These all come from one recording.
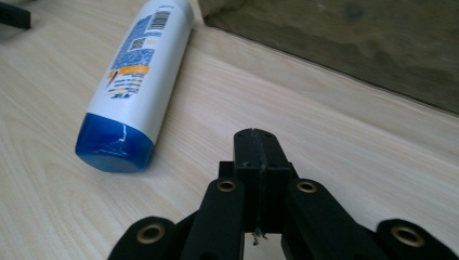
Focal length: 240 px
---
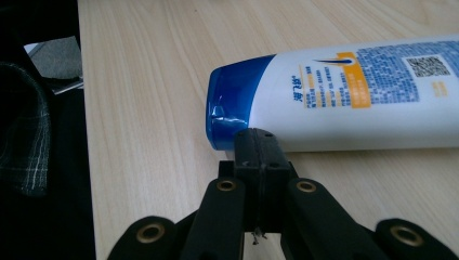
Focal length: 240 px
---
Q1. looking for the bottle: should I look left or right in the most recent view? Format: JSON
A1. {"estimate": "right"}

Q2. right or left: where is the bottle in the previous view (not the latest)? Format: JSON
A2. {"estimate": "left"}

